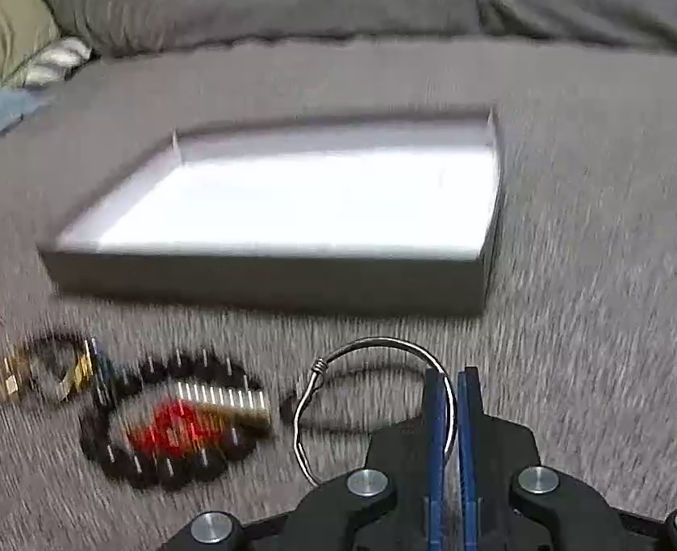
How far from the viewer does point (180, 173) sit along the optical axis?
42.9cm

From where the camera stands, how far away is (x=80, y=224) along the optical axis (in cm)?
34.0

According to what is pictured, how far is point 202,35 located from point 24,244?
66.6 centimetres

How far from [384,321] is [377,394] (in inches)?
1.72

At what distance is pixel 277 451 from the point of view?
0.601ft

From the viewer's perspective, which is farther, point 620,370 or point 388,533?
point 620,370

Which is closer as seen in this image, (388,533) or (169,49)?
(388,533)

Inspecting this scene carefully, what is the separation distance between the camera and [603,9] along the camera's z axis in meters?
0.59

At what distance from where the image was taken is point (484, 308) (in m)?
0.22

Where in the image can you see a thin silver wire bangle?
(372, 350)

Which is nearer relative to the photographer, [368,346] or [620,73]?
[368,346]

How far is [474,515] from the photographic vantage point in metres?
0.07

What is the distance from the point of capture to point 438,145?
36.9cm

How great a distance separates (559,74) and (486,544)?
564mm

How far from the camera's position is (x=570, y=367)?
0.608ft

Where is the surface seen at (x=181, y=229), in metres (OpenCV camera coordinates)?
(-0.115, -0.033, 0.350)

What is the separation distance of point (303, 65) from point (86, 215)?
1.421 ft

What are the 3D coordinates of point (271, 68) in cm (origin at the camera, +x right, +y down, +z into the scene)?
(-10.7, -29.5, 67.6)
